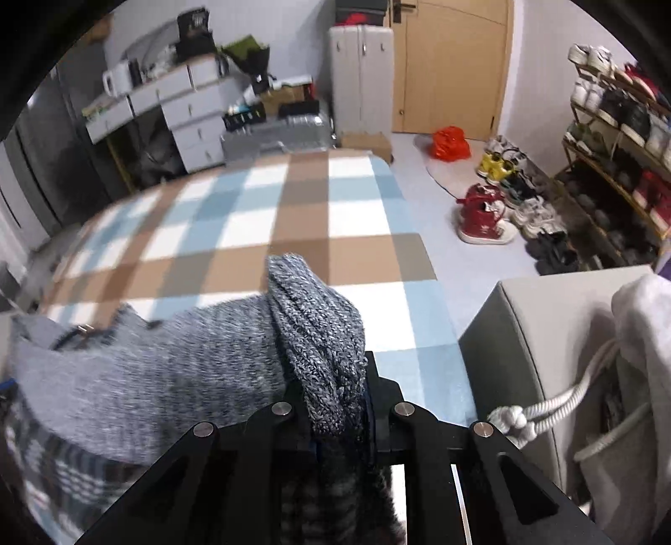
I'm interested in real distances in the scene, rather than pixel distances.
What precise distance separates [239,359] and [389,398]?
3.79 inches

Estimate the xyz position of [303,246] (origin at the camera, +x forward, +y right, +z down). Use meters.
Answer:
(0.229, -0.037, -0.039)

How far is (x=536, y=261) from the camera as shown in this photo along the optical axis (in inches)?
31.03

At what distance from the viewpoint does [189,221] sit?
0.898ft

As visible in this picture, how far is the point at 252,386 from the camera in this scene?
0.131 metres

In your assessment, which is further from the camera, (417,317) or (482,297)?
(482,297)

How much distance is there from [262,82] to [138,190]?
39.79 inches

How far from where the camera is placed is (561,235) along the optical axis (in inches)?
29.04

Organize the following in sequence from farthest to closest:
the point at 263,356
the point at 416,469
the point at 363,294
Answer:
the point at 363,294
the point at 263,356
the point at 416,469

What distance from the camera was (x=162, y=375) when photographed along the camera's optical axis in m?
0.131

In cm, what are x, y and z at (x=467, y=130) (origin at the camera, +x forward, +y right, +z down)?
(138.5, 84.5, -109.8)

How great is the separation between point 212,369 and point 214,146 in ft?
4.265

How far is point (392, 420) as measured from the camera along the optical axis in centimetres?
7.3

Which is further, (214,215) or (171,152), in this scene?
(171,152)

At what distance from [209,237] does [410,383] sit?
0.241 m

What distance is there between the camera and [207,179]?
343mm

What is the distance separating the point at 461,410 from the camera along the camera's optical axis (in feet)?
0.453
